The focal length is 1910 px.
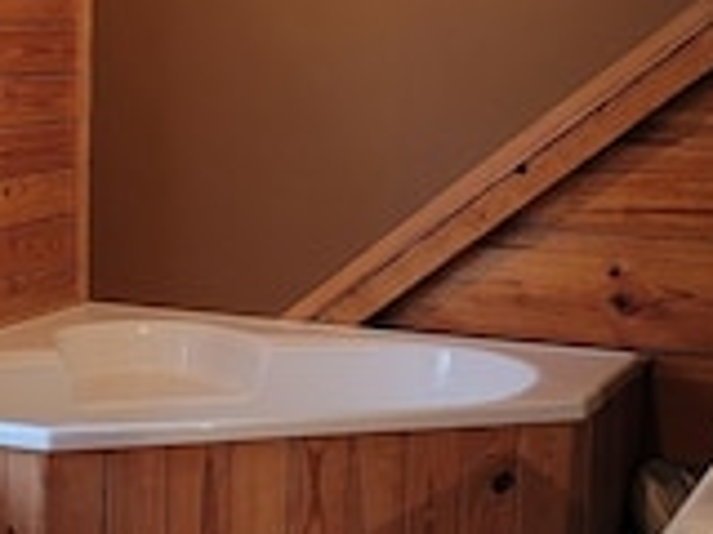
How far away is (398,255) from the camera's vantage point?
4616mm

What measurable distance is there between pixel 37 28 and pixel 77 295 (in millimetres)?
716

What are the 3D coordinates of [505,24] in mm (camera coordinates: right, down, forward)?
(338, -560, 4533)

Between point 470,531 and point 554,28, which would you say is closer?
point 470,531

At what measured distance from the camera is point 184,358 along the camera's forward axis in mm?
4630

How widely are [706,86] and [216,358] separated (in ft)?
4.22

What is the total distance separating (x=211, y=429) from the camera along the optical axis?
11.7 feet

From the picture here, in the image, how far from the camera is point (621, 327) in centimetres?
442

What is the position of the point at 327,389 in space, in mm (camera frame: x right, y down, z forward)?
(-71, 287, 4496)

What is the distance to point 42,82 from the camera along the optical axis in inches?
184

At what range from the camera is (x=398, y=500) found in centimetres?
374

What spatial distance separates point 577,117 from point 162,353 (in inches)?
44.3

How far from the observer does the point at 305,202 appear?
15.5 ft

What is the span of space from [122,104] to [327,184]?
58 centimetres

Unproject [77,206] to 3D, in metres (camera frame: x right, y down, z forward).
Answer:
(-0.72, -0.16, 4.89)

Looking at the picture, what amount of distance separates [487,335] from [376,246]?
1.15 feet

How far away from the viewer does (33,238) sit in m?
4.69

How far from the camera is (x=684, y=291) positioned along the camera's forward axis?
436 cm

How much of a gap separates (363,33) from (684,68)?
791mm

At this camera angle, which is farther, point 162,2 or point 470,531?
point 162,2
